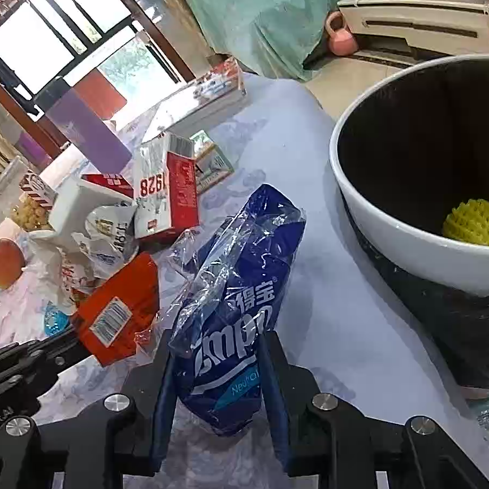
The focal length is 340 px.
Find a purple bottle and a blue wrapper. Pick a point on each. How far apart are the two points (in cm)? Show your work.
Purple bottle: at (69, 112), depth ≈ 44.4 cm
Blue wrapper: at (232, 301), depth ≈ 11.8 cm
Gap in the image plane ≈ 32.9 cm
Depth gap = 44.4 − 11.8 = 32.6 cm
Total distance = √(gap in the image plane² + depth gap²) = √(32.9² + 32.6²) = 46.3 cm
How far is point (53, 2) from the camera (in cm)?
237.1
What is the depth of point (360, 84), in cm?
121.1
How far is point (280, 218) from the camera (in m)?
0.139
